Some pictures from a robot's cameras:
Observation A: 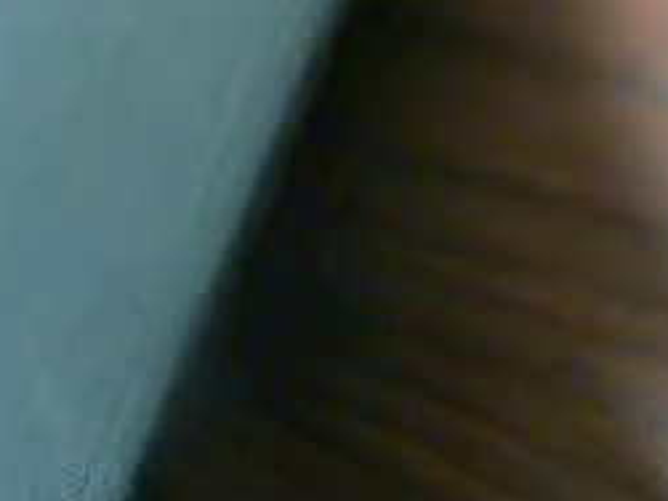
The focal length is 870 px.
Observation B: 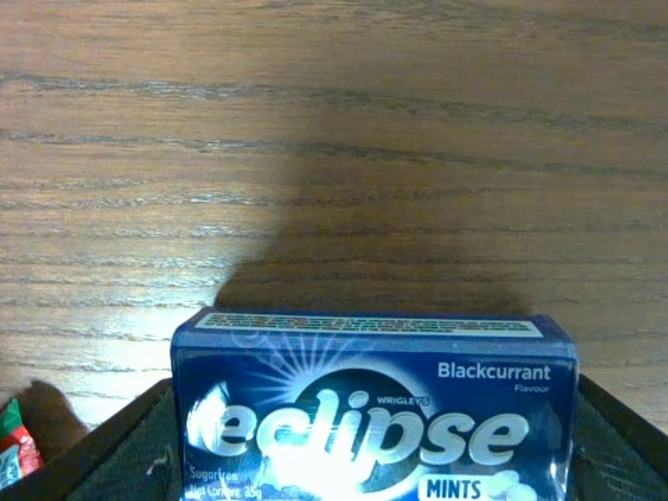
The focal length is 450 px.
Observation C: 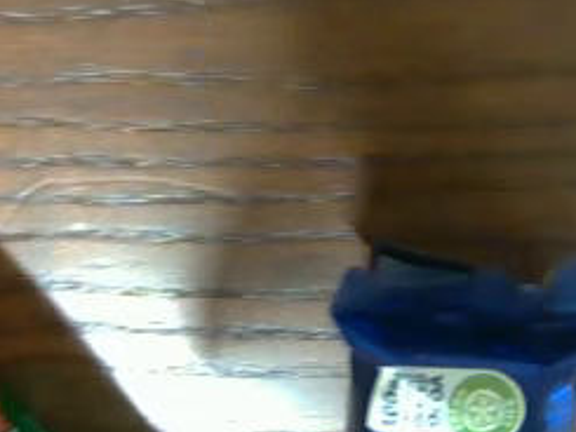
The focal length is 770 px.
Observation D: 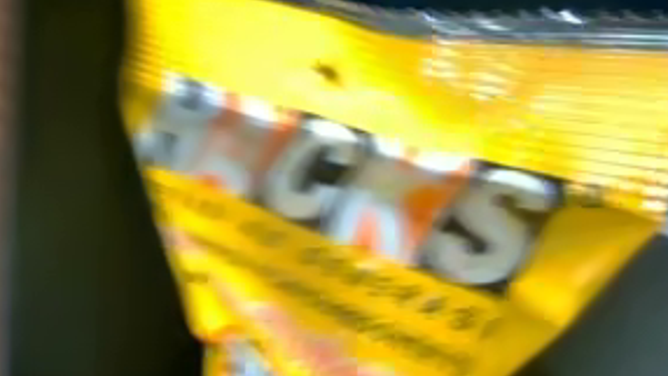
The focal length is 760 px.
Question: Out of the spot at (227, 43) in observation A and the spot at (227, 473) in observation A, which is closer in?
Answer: That would be the spot at (227, 43) in observation A.

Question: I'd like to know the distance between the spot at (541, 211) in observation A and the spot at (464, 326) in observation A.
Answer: I get 1.5 cm.

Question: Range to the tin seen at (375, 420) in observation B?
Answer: The tin seen at (375, 420) in observation B sits about 7.8 cm away.

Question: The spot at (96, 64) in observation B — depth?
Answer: Looks like 10.2 cm.

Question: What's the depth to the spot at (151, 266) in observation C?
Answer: It's roughly 11.4 cm from the lens.

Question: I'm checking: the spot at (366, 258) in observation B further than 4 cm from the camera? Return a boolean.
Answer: true

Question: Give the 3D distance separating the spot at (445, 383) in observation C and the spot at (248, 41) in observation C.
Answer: Somewhere around 5.2 cm.

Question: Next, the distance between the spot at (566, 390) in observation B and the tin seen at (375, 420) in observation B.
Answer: ~3.3 cm

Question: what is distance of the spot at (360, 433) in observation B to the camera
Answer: It's 7.8 cm away.

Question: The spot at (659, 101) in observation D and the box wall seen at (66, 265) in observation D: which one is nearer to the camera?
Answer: The spot at (659, 101) in observation D is nearer the lens.

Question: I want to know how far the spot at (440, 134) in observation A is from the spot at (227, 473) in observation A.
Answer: 6.2 cm

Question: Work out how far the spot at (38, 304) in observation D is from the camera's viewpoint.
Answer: 16.2 cm from the camera.

